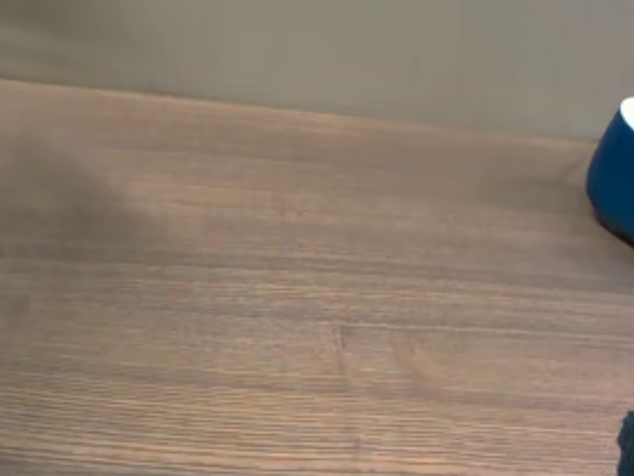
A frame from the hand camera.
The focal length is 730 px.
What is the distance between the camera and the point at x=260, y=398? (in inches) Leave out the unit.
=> 13.6
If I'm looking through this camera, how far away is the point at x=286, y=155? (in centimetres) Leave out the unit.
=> 55.5
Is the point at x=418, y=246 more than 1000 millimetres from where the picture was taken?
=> No
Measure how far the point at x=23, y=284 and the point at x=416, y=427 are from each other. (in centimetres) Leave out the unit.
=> 21.4
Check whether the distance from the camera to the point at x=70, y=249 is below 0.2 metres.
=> No
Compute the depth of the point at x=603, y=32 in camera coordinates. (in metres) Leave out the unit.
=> 0.621
